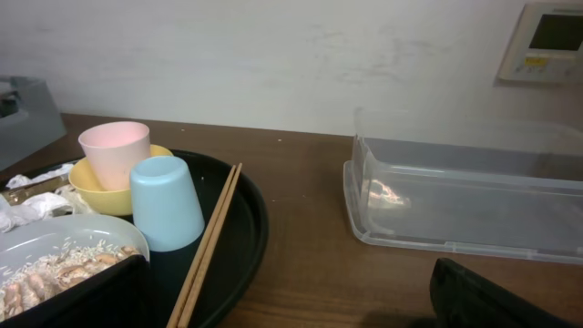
- L/R offset from the jaws to the round black tray at pixel column 241, row 242: 5.5cm left.
- the blue cup at pixel column 168, row 220 lateral offset from the gripper axis: 12.4cm left.
- fingertip plane to the blue cup at pixel column 168, row 220: 17.7cm.
- the round black tray at pixel column 241, row 242 distance along gripper axis: 19.6cm.
- gripper-frame in-plane fingertip move to the wooden chopstick at pixel column 199, row 278: 8.6cm left / 14.4cm down.
- hand move to the food at pixel column 49, row 276: 22.2cm left / 13.6cm down / 12.9cm forward.
- remaining stroke from the gripper tips to the wooden chopstick at pixel column 199, row 278: 13.6cm.
